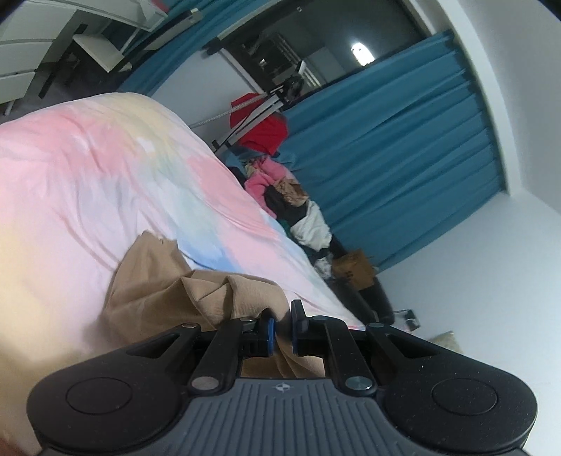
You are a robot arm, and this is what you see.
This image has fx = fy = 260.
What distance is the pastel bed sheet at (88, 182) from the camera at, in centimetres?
34.6 centimetres.
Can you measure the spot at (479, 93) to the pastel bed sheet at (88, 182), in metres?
2.524 metres.
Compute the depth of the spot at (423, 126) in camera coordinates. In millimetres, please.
1628 millimetres.
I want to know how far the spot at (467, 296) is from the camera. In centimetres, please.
163.7 centimetres.
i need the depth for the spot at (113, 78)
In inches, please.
39.8 inches.
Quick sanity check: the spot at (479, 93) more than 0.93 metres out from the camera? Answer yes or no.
Yes.
